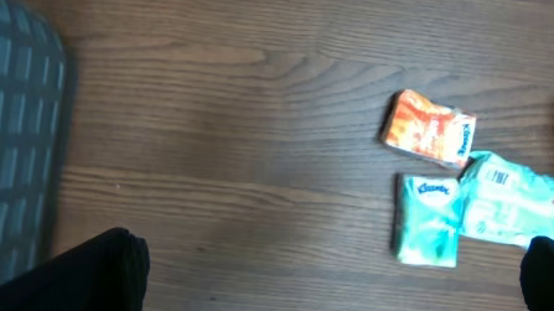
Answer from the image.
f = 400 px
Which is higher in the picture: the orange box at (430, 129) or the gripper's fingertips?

the orange box at (430, 129)

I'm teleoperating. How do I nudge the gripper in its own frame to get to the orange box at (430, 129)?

right: 3.4 in, then down: 3.8 in, then forward: 9.4 in

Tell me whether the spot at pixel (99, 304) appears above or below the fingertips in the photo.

below

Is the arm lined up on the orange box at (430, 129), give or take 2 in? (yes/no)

no

